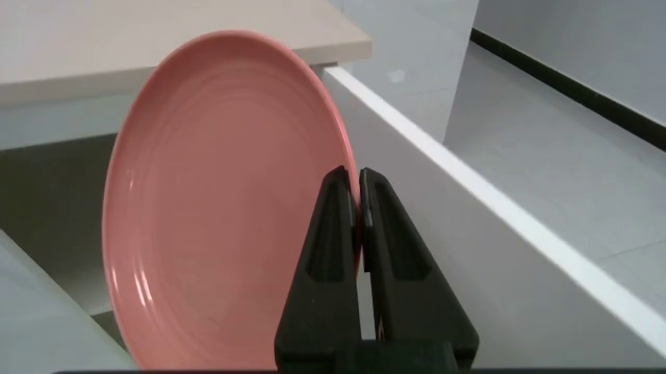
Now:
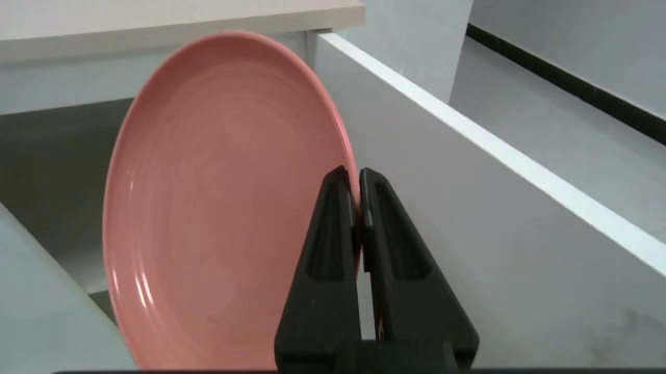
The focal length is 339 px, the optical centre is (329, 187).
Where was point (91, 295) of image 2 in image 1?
[93, 316]
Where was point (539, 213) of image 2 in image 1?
[554, 288]
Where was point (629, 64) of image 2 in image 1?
[631, 72]
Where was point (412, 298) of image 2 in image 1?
on the gripper
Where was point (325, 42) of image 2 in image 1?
[330, 76]
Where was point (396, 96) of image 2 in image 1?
[406, 144]
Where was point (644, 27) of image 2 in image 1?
[647, 35]
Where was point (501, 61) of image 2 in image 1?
[502, 65]
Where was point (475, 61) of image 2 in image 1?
[476, 65]
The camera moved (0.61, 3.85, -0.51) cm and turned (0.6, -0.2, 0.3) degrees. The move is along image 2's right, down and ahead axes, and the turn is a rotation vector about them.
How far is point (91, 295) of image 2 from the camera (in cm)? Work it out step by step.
In image 1: (93, 316)
Lens distortion: small
With the camera's turn undone = (93, 316) rotated by (-0.6, 0.2, -0.3) degrees = (94, 321)
Disparity in y = 321 − 295 = 26 px
Pixels from centre = 321 − 187 = 134 px
Depth = (focal length × move down − pixels from centre × move ahead) / disparity = (339 × 3.85 − 134 × (-0.51)) / 26 = (1305.15 − (-68.34)) / 26 = 1373.49 / 26 = 52.8 cm
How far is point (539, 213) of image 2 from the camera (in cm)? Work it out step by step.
In image 1: (554, 288)
Lens distortion: small
With the camera's turn undone = (554, 288) rotated by (-0.6, 0.2, -0.3) degrees = (557, 291)
Disparity in y = 291 − 213 = 78 px
Pixels from centre = 291 − 187 = 104 px
Depth = (focal length × move down − pixels from centre × move ahead) / disparity = (339 × 3.85 − 104 × (-0.51)) / 78 = (1305.15 − (-53.04)) / 78 = 1358.19 / 78 = 17.4 cm
